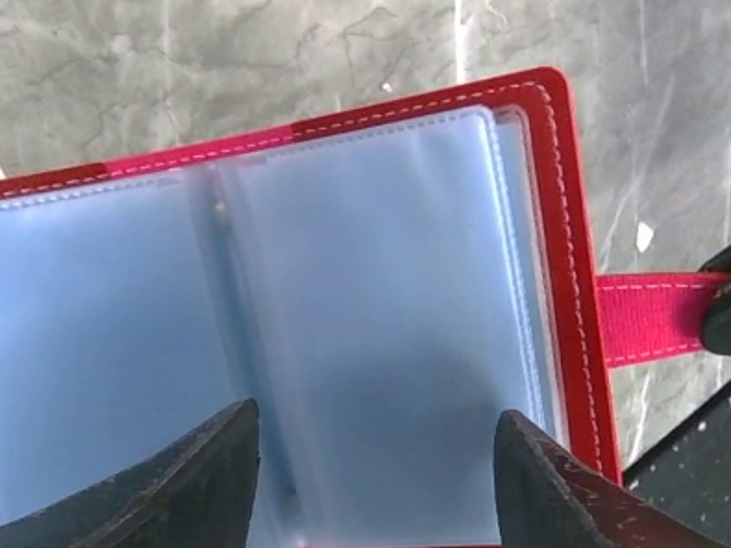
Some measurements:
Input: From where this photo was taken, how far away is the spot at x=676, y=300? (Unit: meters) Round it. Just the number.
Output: 0.14
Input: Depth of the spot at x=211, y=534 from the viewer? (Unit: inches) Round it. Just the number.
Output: 4
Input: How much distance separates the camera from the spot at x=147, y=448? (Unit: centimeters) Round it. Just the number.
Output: 15
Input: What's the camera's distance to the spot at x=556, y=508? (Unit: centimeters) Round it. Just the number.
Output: 9
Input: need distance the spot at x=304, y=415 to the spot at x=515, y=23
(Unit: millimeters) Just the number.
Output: 127
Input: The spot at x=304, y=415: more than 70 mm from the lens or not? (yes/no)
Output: Yes
